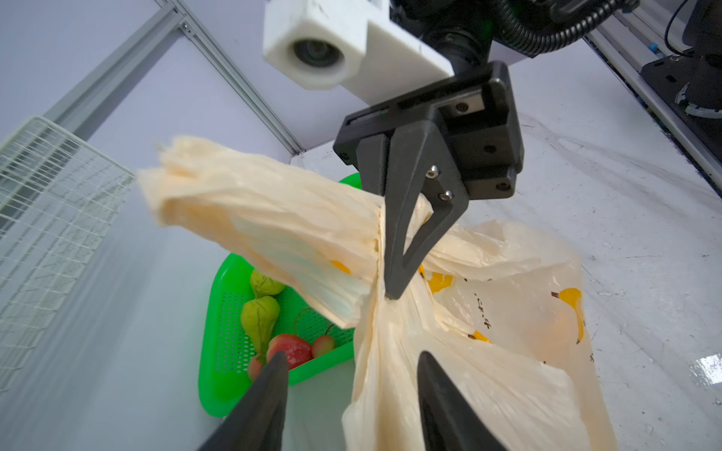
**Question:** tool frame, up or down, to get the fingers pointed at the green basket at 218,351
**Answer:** down

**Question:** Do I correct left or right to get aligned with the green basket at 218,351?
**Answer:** left

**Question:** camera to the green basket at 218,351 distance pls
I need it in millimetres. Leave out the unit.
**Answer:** 414

